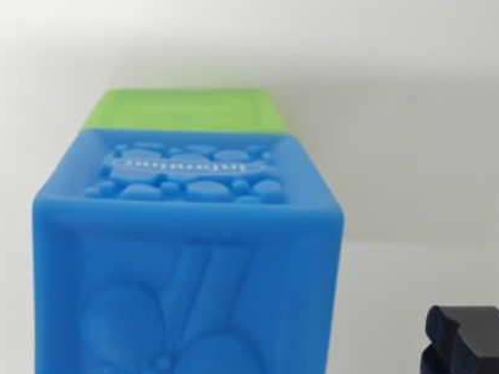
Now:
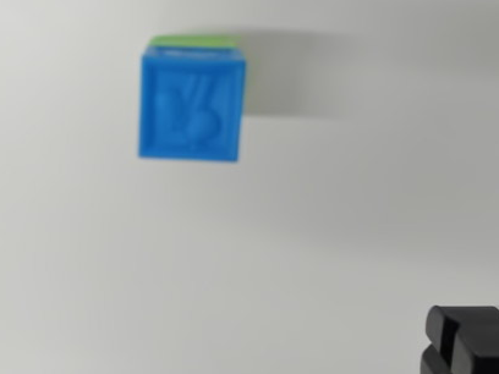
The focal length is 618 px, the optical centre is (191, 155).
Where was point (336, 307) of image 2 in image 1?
out of view
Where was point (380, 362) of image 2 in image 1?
out of view
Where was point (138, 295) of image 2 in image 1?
out of view
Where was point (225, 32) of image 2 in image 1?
[252, 80]
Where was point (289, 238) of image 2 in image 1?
out of view
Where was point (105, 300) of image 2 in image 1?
out of view
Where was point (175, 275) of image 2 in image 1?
out of view
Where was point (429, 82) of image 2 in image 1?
out of view
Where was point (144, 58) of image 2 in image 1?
[44, 207]
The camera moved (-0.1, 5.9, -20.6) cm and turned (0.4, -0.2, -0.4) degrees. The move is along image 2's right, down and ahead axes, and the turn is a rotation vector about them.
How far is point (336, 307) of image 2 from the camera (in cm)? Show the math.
Same point in image 1: out of view, so can't triangulate
Depth by eye: about 47.1 cm
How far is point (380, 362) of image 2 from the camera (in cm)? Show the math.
Same point in image 1: out of view, so can't triangulate
Depth by eye: about 48.4 cm
